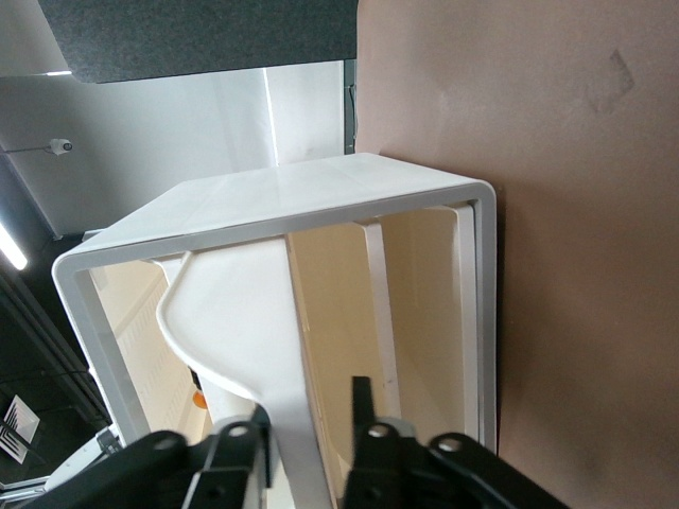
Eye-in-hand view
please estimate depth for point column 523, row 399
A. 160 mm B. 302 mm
B

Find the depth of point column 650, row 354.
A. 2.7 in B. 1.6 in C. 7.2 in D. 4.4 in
C

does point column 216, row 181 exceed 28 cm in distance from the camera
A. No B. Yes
B

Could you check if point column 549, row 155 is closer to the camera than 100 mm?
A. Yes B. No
B

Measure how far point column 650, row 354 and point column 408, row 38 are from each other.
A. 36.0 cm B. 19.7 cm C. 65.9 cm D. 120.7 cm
A

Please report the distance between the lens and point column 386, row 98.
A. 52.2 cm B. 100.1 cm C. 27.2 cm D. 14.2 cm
A

